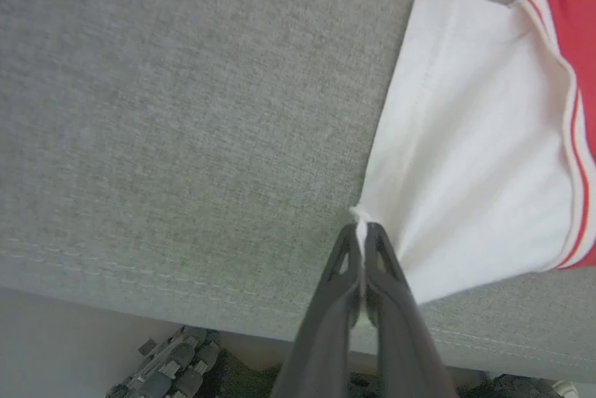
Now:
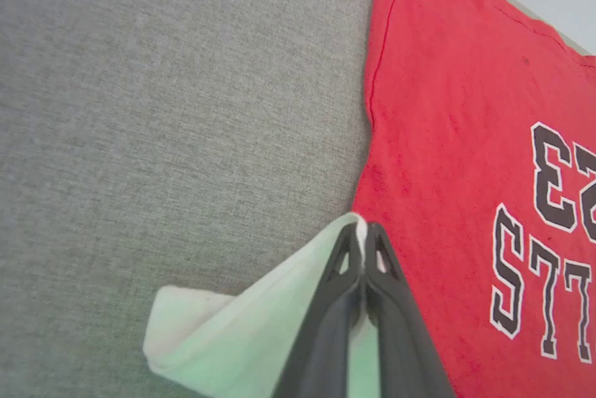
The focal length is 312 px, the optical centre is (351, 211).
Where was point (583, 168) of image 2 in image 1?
out of view
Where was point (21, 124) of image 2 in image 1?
out of view
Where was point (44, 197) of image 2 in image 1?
out of view
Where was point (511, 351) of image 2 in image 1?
out of view
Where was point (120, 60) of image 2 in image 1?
out of view
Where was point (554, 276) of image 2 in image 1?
out of view
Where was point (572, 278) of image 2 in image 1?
out of view
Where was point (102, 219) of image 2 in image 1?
out of view
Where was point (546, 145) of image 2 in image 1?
out of view
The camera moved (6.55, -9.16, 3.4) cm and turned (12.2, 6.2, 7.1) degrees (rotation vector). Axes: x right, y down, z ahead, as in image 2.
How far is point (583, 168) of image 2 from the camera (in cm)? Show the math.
Match in image 1: out of view, so can't triangulate
Estimated depth ≈ 23.6 cm
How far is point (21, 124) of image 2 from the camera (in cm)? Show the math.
Match in image 1: out of view, so can't triangulate
Estimated depth ≈ 10.2 cm
